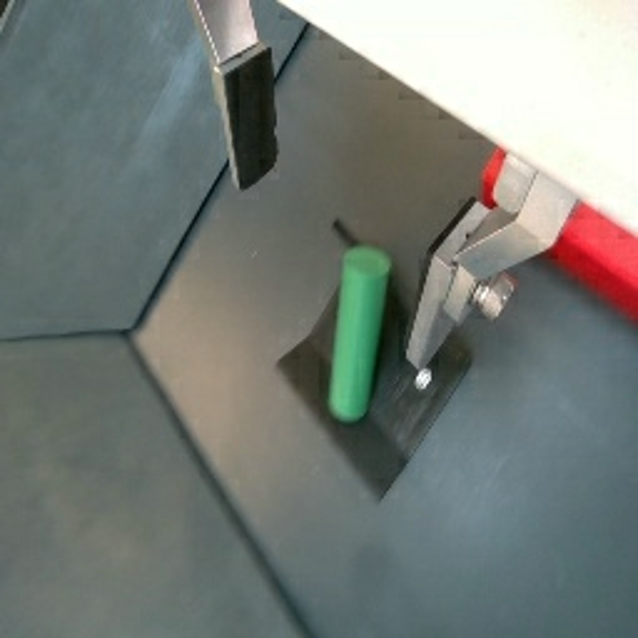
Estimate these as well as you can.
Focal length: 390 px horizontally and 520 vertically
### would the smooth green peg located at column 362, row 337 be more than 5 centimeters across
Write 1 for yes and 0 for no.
0

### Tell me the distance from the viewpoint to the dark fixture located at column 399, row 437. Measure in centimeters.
It's roughly 32.0 centimeters from the lens.

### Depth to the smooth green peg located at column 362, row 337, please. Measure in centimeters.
Its depth is about 27.9 centimeters.

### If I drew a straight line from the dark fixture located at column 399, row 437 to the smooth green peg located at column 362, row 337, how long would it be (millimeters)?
Looks like 83 millimeters.

